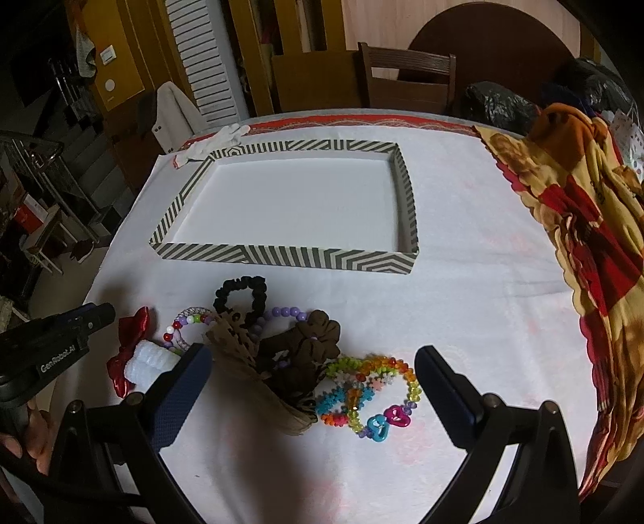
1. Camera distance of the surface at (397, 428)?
173 mm
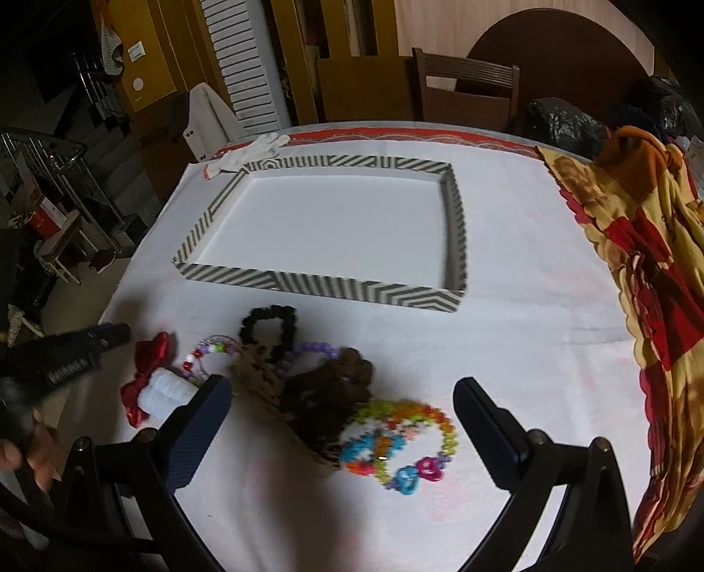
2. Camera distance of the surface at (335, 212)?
341 mm
